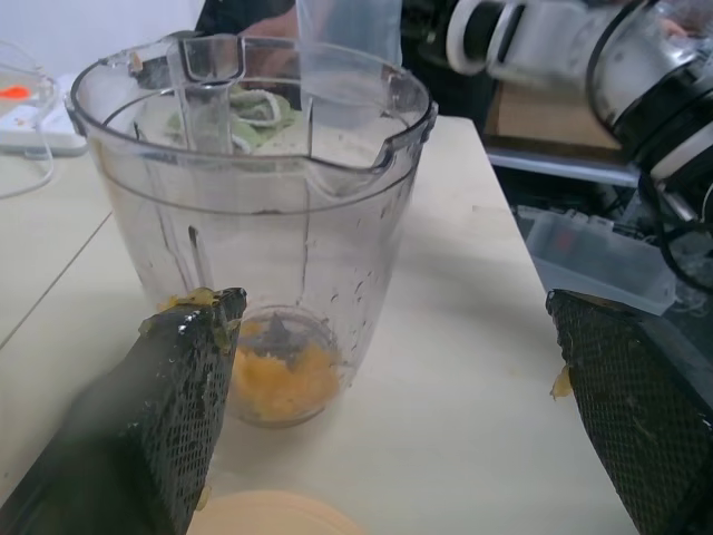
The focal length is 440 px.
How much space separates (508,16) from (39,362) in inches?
15.17

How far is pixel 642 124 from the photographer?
0.272 meters

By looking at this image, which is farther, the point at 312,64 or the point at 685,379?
the point at 312,64

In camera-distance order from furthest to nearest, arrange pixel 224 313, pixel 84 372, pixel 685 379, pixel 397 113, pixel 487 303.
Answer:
pixel 487 303
pixel 84 372
pixel 397 113
pixel 224 313
pixel 685 379

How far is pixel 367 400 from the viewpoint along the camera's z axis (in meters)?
0.267

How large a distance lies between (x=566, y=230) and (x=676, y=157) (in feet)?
3.385

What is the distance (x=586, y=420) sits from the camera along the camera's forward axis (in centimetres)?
8.5

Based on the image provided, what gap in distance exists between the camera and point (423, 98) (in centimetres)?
17.0

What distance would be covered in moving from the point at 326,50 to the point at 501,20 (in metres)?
0.168

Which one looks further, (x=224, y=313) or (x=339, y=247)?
(x=339, y=247)

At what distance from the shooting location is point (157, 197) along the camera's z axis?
0.420 feet

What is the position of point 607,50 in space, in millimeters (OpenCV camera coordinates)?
(162, -140, 277)

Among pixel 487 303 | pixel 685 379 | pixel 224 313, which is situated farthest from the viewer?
pixel 487 303

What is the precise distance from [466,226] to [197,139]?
28.2cm

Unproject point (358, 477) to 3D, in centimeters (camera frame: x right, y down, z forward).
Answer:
(0.2, 11.1, 23.2)

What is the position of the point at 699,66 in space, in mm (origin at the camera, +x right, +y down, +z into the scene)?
(201, -118, 252)

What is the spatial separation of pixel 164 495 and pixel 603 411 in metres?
0.074

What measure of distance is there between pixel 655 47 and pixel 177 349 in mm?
322

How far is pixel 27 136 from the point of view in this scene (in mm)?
439

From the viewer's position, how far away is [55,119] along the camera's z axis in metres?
0.462

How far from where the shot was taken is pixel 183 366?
2.57 inches

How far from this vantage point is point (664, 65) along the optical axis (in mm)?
258

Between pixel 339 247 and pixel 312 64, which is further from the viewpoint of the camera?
pixel 312 64
